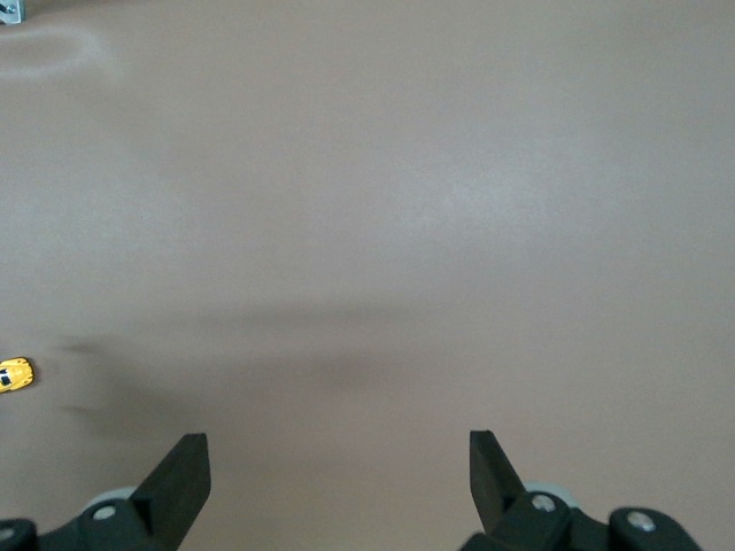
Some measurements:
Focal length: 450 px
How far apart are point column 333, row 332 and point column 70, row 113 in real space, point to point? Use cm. About 50.5 cm
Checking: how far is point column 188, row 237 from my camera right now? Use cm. About 64.8 cm
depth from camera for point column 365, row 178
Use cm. About 61.7 cm
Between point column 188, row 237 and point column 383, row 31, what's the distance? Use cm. About 39.7 cm
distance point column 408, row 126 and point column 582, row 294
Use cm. About 33.0 cm
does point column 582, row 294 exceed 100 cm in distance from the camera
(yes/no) No
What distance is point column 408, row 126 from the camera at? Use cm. About 60.5 cm
